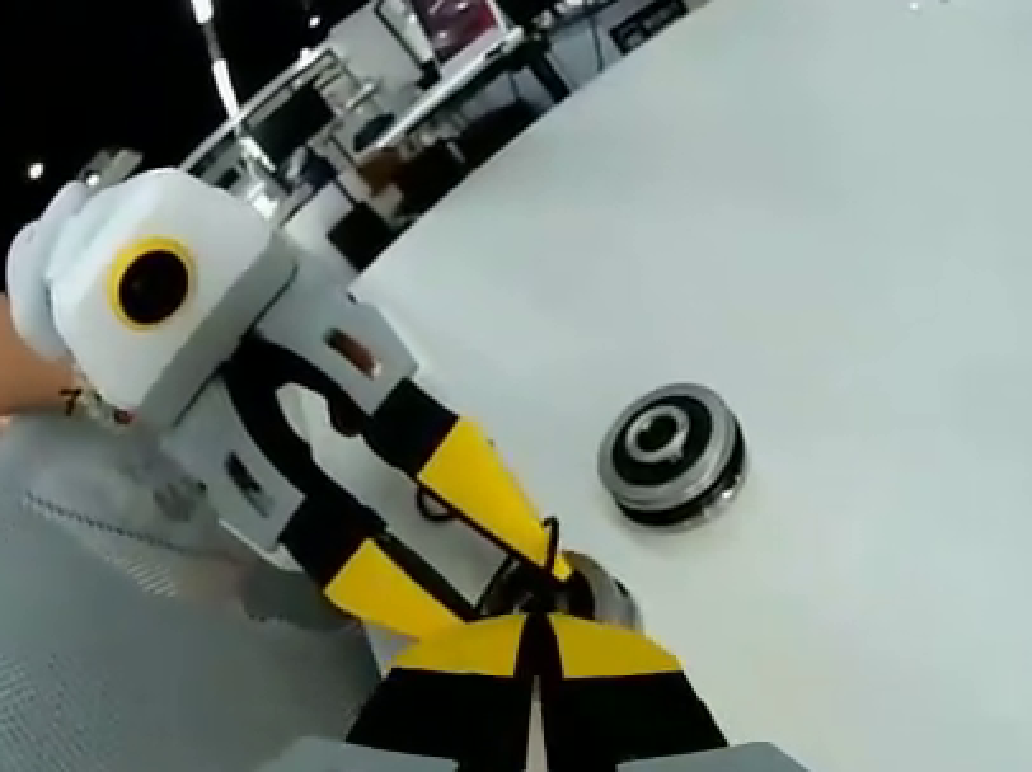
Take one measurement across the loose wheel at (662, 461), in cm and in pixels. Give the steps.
Physical size ≈ 4.0 cm
Opposite edges: (614, 496), (731, 412)
Apparent size = √((731 − 614)² + (496 − 412)²) = 144 px
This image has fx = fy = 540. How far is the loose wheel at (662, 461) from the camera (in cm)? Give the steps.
Depth = focal length × physical size ÷ apparent size = 540 × 4.0 ÷ 144 = 15.0 cm
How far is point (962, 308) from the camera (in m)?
0.131
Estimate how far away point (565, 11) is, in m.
2.381
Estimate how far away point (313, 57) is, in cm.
453.1
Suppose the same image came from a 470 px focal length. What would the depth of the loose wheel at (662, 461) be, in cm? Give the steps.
Depth = focal length × physical size ÷ apparent size = 470 × 4.0 ÷ 144 = 13.1 cm
